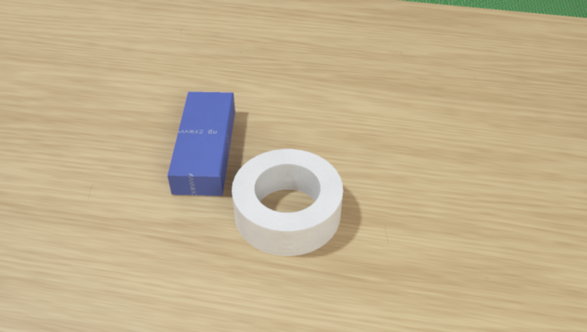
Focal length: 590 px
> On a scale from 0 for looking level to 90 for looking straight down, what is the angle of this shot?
45 deg
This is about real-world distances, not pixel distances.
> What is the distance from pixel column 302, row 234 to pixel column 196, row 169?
67 mm
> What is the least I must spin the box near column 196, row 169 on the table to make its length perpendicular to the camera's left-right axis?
1 deg
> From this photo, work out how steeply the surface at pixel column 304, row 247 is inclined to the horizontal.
90 deg
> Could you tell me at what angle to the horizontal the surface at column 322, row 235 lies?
90 deg
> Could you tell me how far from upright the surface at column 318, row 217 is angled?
90 deg
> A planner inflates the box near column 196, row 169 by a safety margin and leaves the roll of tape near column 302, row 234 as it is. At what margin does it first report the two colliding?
9 mm
